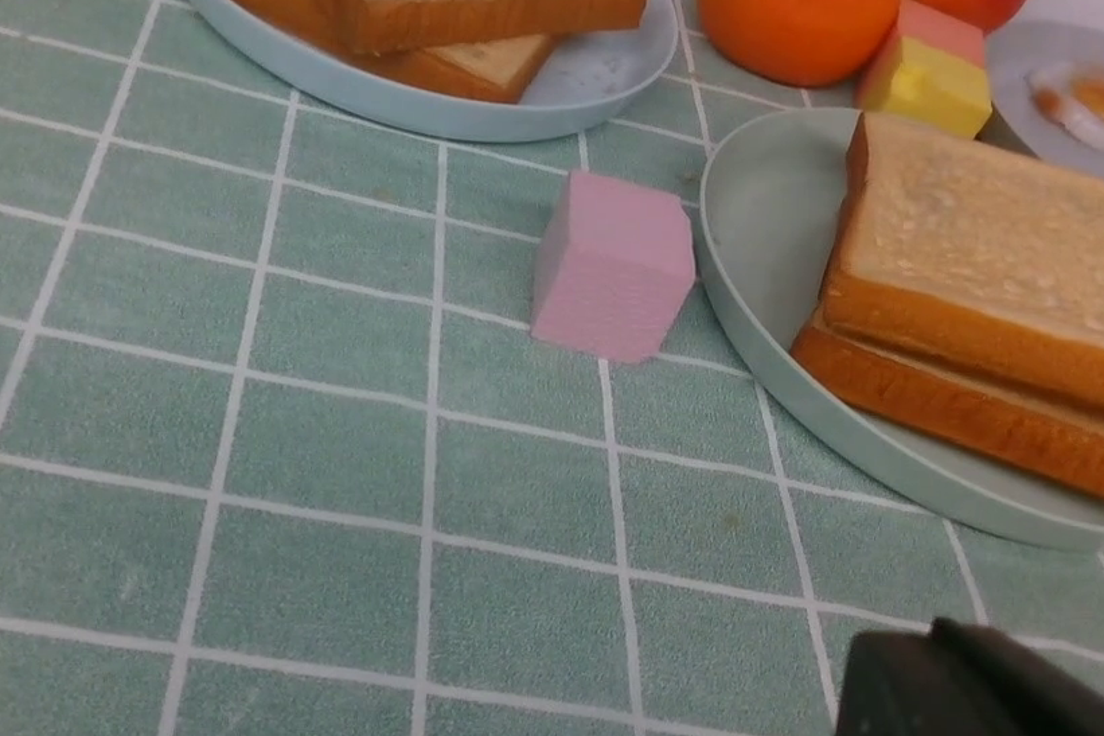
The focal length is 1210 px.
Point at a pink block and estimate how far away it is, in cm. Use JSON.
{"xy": [613, 267], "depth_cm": 31.0}
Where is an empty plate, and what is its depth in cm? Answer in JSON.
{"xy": [755, 226], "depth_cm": 39.4}
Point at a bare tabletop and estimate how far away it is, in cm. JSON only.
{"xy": [125, 456], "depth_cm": 26.7}
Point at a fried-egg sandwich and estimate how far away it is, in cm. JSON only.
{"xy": [1037, 267], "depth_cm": 33.1}
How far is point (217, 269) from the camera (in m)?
0.316
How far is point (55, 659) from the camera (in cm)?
23.0
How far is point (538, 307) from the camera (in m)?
0.325
